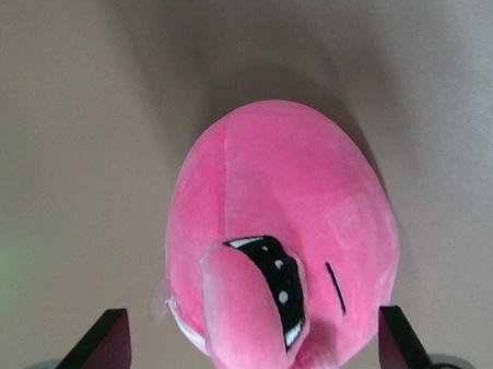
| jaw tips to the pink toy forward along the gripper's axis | 4 cm |
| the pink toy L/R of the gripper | right |
